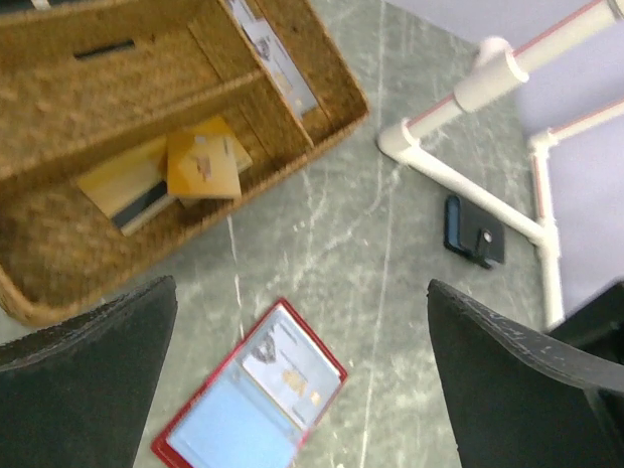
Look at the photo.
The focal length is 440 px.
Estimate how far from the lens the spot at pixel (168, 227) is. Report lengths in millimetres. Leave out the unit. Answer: 353
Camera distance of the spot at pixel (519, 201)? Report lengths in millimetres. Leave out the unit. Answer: 713
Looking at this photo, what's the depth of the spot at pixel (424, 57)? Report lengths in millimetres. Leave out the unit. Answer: 648
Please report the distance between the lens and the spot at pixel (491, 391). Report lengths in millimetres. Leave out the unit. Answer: 92
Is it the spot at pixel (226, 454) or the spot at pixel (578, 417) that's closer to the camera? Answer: spot at pixel (578, 417)
